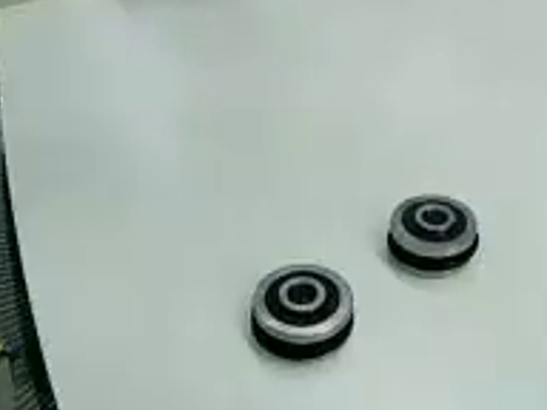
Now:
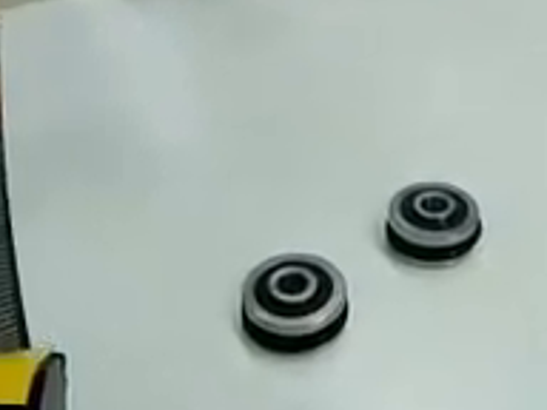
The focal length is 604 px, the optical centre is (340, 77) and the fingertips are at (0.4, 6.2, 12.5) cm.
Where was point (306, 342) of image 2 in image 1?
[314, 350]
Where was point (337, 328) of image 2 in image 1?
[343, 338]
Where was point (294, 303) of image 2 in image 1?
[303, 312]
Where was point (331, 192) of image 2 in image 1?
[327, 201]
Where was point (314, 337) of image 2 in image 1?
[322, 345]
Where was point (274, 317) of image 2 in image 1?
[284, 326]
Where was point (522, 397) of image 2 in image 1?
[523, 404]
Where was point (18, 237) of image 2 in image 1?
[22, 238]
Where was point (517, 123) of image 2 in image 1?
[511, 136]
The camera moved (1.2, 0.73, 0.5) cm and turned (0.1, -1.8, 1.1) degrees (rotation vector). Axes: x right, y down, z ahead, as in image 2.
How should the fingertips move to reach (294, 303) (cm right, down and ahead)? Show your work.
Same point in image 1: (303, 312)
Lens distortion: noticeable, but triangulation still works here
Corrected for the turn = (303, 312) rotated by (-0.1, 1.8, -1.1) degrees = (327, 313)
Parallax in x = 327 − 294 = 33 px
Pixels from centre = 327 − 340 = -13 px
Depth = (focal length × move right − pixels from centre × move ahead) / parallax = (604 × 1.2 − (-13) × 0.5) / 33 = (724.8 − (-6.5)) / 33 = 731.3 / 33 = 22.2 cm
Right of the camera ≈ -1.8 cm
Down from the camera ≈ 8.7 cm
From the fingertips = (right, down, depth) − fingertips = (-1.8, 8.7, 22.2) − (0.4, 6.2, 12.5) = (-2.2, 2.5, 9.7) cm
Would closing now pinch that exact spot? no
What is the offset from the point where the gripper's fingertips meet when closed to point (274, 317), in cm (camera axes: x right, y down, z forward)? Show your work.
Same point in image 1: (284, 326)
Lens distortion: noticeable, but triangulation still works here
Corrected for the turn = (284, 326) rotated by (-0.1, 1.8, -1.1) degrees = (308, 328)
Parallax in x = 308 − 274 = 34 px
Pixels from centre = 308 − 340 = -32 px
Depth = (focal length × move right − pixels from centre × move ahead) / parallax = (604 × 1.2 − (-32) × 0.5) / 34 = (724.8 − (-16)) / 34 = 740.8 / 34 = 21.8 cm
Right of the camera ≈ -2.5 cm
Down from the camera ≈ 9.2 cm
From the fingertips = (right, down, depth) − fingertips = (-2.5, 9.2, 21.8) − (0.4, 6.2, 12.5) = (-2.9, 3.0, 9.3) cm
Would closing now pinch that exact spot? no
